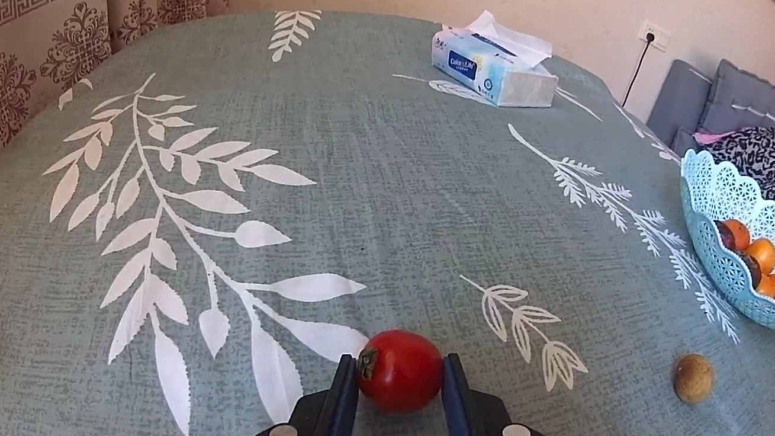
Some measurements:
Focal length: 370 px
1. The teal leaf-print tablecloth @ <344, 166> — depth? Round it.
I'd estimate 23 centimetres.
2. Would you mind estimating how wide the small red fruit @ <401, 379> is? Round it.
About 3 centimetres across.
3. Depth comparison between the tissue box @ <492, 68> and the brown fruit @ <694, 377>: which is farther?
The tissue box is the farther one.
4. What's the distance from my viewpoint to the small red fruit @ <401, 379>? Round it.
That's 11 centimetres.
